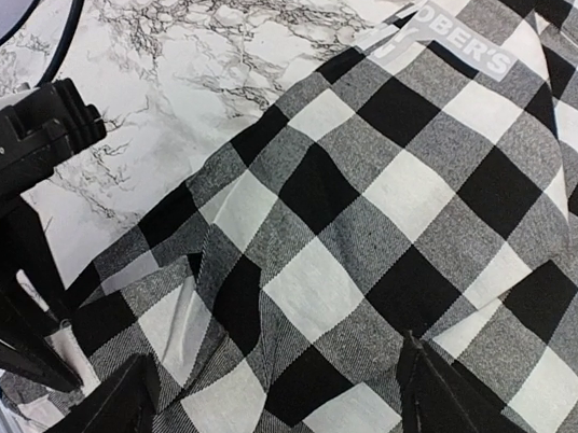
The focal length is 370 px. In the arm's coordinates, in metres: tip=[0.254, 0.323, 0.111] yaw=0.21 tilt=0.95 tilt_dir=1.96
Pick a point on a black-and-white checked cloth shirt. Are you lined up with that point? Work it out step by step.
Black-and-white checked cloth shirt: at (386, 269)
Going straight down, the gripper lands at: (308, 367)
Error right in the image ≈ 0.041 m
Error up in the image ≈ 0.044 m
Image right, in the arm's axes = (cos(yaw), sin(yaw)) = (cos(0.21), sin(0.21)) = (0.978, 0.208)
Image up, in the arm's axes = (-sin(yaw), cos(yaw)) = (-0.208, 0.978)
Move = error right × image right + error up × image up = 0.041 × (0.978, 0.208) + 0.044 × (-0.208, 0.978) = (0.031, 0.052) m
Target = tip + move = (0.254, 0.323) + (0.031, 0.052) = (0.285, 0.375) m
Length of the move = √(0.031² + 0.052²) = 0.061 m
Lined up (within 0.02 m)? 0.061 ≥ 0.02, so no
